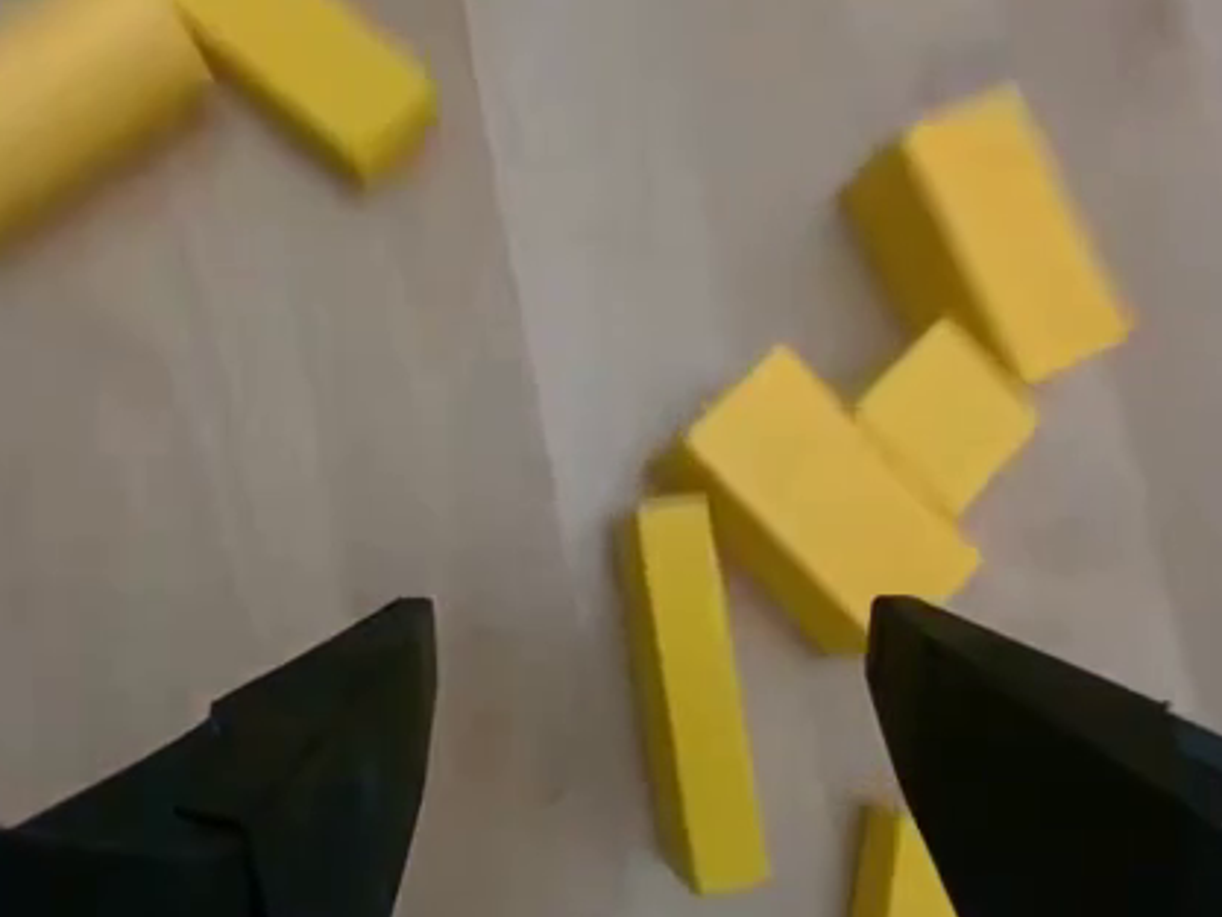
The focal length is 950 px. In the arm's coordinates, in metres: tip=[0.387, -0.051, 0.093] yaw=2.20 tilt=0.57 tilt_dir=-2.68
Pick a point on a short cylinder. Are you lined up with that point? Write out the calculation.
Short cylinder: at (24, 98)
Where the gripper would land: (569, 649)
Error right in the image ~ -0.109 m
Error up in the image ~ 0.102 m
Image right, in the arm's axes = (cos(yaw), sin(yaw)) = (cos(2.20), sin(2.20)) = (-0.589, 0.808)
Image up, in the arm's axes = (-sin(yaw), cos(yaw)) = (-0.808, -0.589)
Move = error right * image right + error up * image up = -0.109 * (-0.589, 0.808) + 0.102 * (-0.808, -0.589) = (-0.018, -0.148) m
Target = tip + move = (0.387, -0.051) + (-0.018, -0.148) = (0.369, -0.199) m
Length of the move = sqrt((-0.018)**2 + (-0.148)**2) = 0.149 m
Lined up (within 0.02 m)? 0.149 >= 0.02, so no
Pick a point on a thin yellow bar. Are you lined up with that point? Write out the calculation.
Thin yellow bar: at (690, 684)
Where the gripper would land: (569, 649)
Error right in the image ~ 0.021 m
Error up in the image ~ -0.007 m
Image right, in the arm's axes = (cos(yaw), sin(yaw)) = (cos(2.20), sin(2.20)) = (-0.589, 0.808)
Image up, in the arm's axes = (-sin(yaw), cos(yaw)) = (-0.808, -0.589)
Move = error right * image right + error up * image up = 0.021 * (-0.589, 0.808) + (-0.007) * (-0.808, -0.589) = (-0.007, 0.021) m
Target = tip + move = (0.387, -0.051) + (-0.007, 0.021) = (0.380, -0.030) m
Length of the move = sqrt((-0.007)**2 + 0.021**2) = 0.022 m
Lined up (within 0.02 m)? 0.022 >= 0.02, so no
